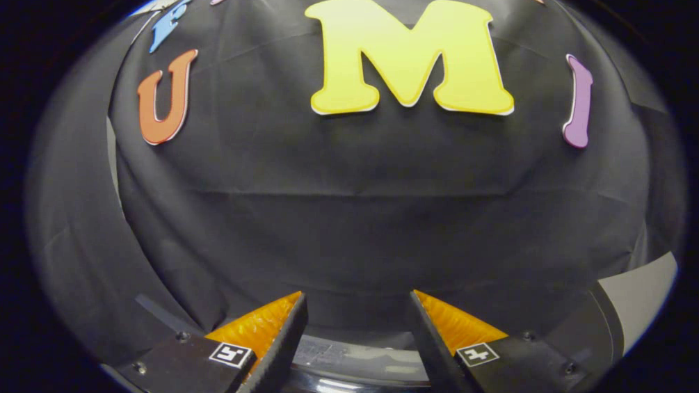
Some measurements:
(1) depth from camera for the surface at (254,189)
I need it in centimeters.
Solution: 38.3 cm.
(2) Which has the larger distance to the camera, the surface at (259,232) or the surface at (414,102)?
Solution: The surface at (259,232).
(3) Tell me how far into the scene the surface at (232,225) sits, measured from the camera. I need it in centimeters.
Solution: 43.3 cm.
(4) how far away is the surface at (314,146) from the camera in this shot
I need it in centimeters.
Solution: 33.0 cm.
(5) How far from the camera would you say the surface at (268,336) is in centimeters?
Solution: 8.5 cm.
(6) What's the depth of the surface at (280,187) in this frame in centimeters?
Solution: 37.0 cm.
